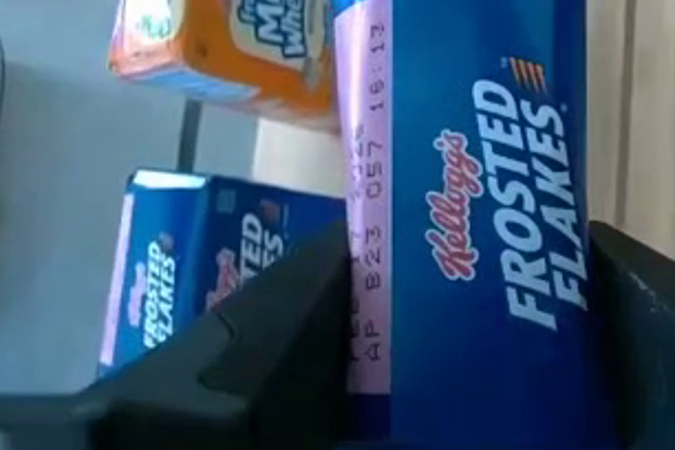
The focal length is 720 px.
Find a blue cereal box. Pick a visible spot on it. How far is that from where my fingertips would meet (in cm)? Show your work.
Where the fingertips would meet: at (474, 257), depth ≈ 11.0 cm
Blue cereal box: at (479, 393), depth ≈ 8.6 cm
Ahead = object depth - fingertip depth = 8.6 - 11.0 = -2.4 cm
Right of the fingertips ≈ -0.1 cm
Down from the fingertips ≈ 1.3 cm
Distance = √(ahead² + right² + down²) = √((-2.4)² + (-0.1)² + 1.3²) = 2.7 cm
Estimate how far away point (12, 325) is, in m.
2.335
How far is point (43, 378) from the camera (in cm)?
218.4
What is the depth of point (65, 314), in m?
2.181
